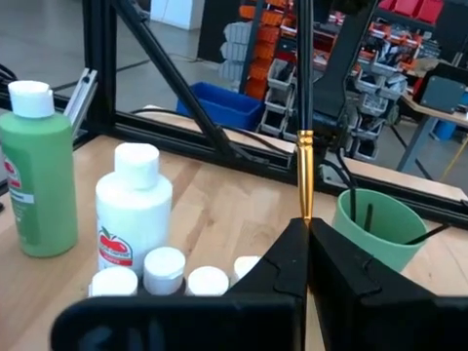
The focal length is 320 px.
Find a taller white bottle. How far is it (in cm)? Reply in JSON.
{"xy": [136, 219], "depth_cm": 20.7}
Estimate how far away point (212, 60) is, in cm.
401.8
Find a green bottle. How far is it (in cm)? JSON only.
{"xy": [36, 175], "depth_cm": 26.2}
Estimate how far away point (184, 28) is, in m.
4.600
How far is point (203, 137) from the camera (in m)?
0.569
